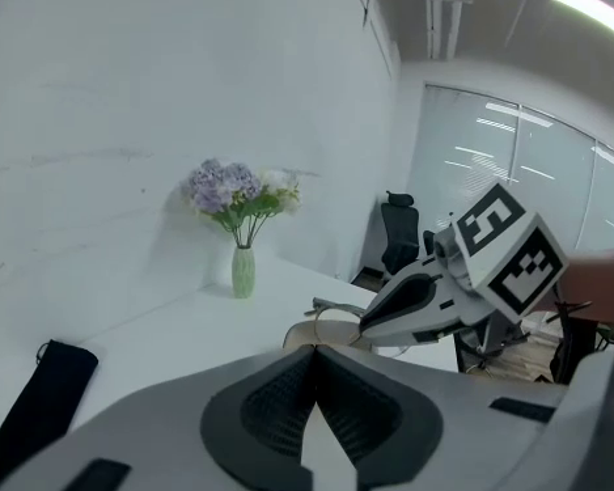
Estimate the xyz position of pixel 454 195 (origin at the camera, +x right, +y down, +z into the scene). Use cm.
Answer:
(139.6, -48.0, 156.8)

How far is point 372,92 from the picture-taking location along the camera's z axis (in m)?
1.034

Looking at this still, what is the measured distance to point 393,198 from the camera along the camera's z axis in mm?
1716

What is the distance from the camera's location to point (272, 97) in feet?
1.512

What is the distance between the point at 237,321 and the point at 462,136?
7.314 ft

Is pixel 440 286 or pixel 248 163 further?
pixel 248 163

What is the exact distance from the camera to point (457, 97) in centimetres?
132.3

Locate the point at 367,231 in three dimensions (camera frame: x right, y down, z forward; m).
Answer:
(0.569, -0.138, 1.812)

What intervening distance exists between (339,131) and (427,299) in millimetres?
882

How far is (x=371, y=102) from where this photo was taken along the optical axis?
3.464 ft

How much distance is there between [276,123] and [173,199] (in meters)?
0.352

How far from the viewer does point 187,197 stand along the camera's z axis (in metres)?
0.361

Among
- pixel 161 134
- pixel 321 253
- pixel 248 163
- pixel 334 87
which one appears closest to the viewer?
pixel 161 134

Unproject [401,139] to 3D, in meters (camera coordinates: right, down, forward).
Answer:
(0.900, -1.032, 1.657)

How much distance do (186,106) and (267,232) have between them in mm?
398

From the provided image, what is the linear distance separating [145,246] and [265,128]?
0.400 metres

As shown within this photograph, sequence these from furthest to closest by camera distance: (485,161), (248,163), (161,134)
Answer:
(485,161) > (248,163) > (161,134)

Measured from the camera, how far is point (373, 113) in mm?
1141

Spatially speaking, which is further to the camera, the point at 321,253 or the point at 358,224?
the point at 358,224

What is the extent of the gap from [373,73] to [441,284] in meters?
1.421

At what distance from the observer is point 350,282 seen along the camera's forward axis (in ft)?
5.892

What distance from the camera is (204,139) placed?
353mm

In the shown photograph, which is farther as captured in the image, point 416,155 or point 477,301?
point 416,155
